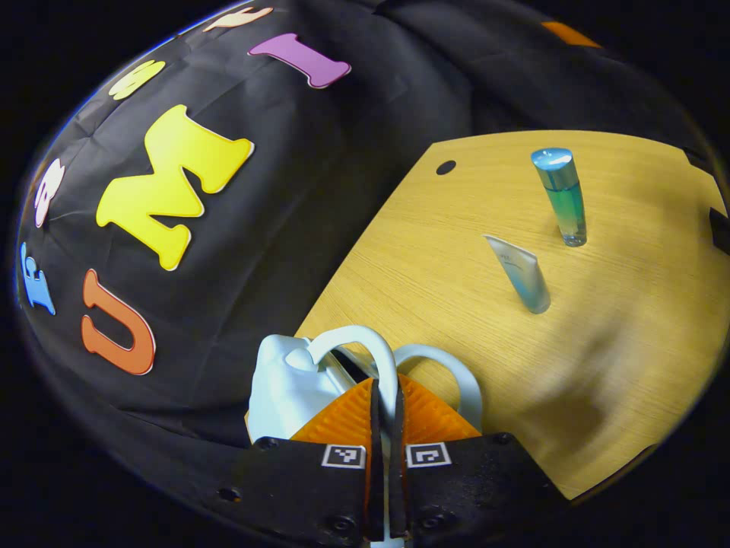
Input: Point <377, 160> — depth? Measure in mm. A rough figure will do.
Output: 482 millimeters
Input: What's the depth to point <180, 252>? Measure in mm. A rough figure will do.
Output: 369 millimeters
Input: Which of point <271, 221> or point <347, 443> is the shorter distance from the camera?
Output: point <347, 443>
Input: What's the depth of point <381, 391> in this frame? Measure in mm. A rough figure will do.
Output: 117 millimeters
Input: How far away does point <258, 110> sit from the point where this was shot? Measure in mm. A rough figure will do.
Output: 334 millimeters
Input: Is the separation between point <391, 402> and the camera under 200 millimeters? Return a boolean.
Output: true
